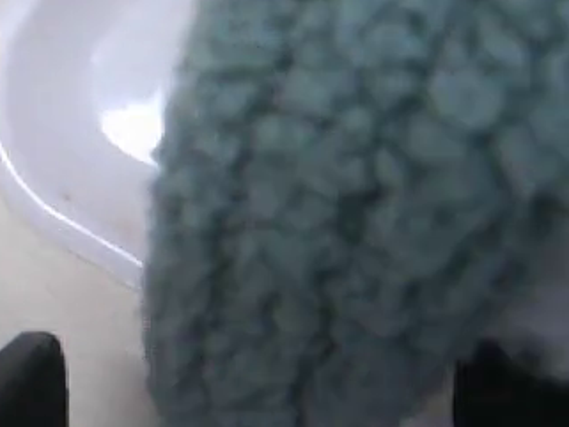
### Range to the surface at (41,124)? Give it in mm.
The camera is 157 millimetres from the surface at (41,124).

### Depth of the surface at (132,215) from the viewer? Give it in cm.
Roughly 15.5 centimetres from the viewpoint.

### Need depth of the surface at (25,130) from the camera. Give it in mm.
It's roughly 156 millimetres from the lens.

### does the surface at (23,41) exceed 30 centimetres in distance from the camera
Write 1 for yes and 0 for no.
0

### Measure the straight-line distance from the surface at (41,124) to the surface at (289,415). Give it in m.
Straight line: 0.090 metres.

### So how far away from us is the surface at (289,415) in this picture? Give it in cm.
Estimated at 8.8 centimetres.

